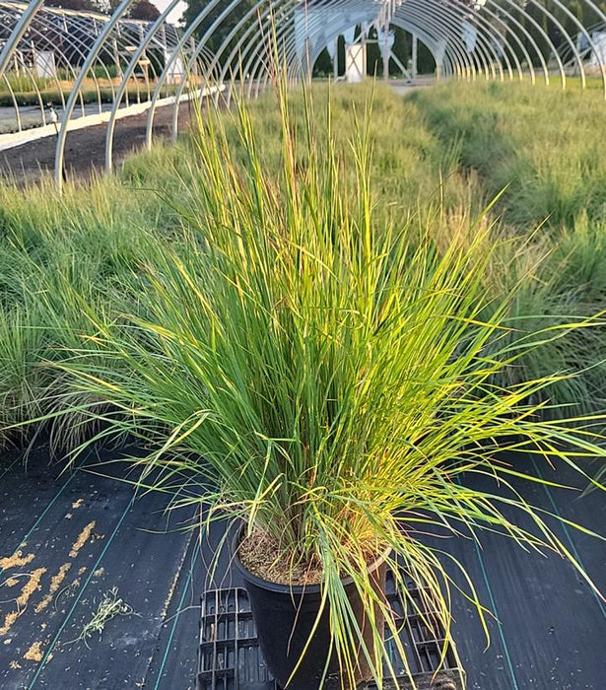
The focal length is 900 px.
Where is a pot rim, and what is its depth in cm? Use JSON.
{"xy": [292, 587], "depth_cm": 148.4}
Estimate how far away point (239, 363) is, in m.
1.530
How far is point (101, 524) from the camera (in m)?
2.276
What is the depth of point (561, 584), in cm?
202.2
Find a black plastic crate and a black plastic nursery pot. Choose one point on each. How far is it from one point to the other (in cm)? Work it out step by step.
Black plastic crate: pixel (251, 671), depth ≈ 174.3 cm
Black plastic nursery pot: pixel (298, 627), depth ≈ 154.8 cm
Offset in the image plane ≈ 17.2 cm
Depth offset = 174.3 - 154.8 = 19.5 cm
Straight-line distance = √(offset in the image plane² + depth offset²) = √(17.2² + 19.5²) = 26.0 cm
